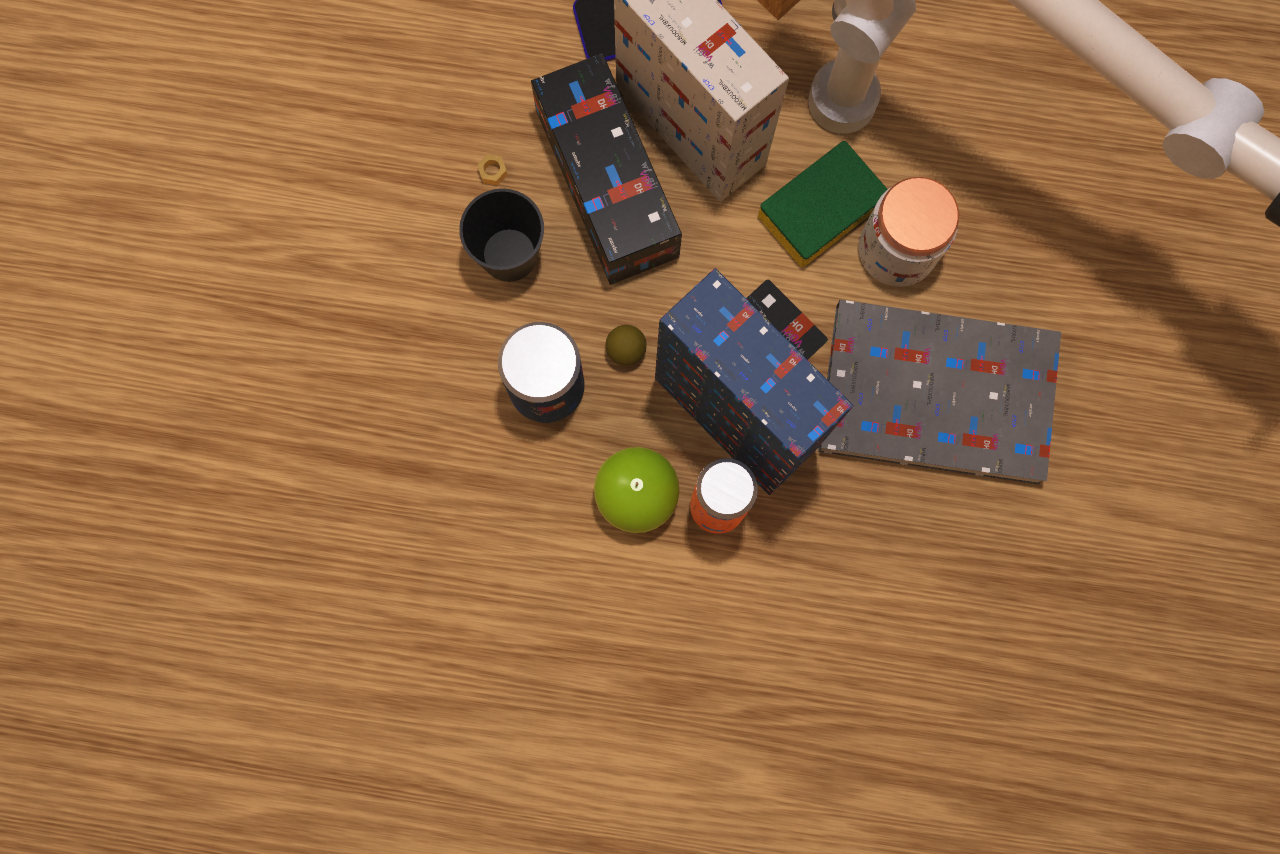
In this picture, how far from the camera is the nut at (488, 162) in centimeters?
134
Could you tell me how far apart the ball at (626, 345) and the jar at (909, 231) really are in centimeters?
28
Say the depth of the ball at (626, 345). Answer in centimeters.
127
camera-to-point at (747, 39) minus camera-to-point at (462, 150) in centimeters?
-19
